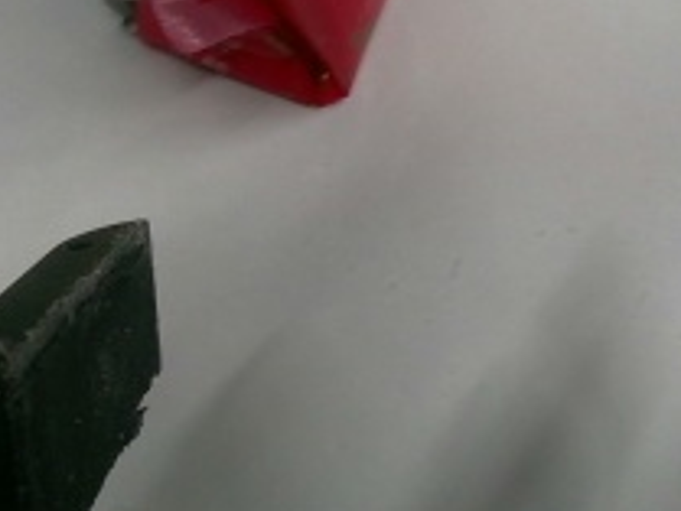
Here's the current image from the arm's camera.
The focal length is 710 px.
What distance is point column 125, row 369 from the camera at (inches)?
approximately 3.4 in
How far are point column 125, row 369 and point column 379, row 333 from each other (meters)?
approximately 0.052 m
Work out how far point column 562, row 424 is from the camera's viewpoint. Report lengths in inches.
approximately 4.7 in
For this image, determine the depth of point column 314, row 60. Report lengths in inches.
approximately 5.5 in
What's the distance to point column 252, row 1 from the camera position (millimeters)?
approximately 127 mm
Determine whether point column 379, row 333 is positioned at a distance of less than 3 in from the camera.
no
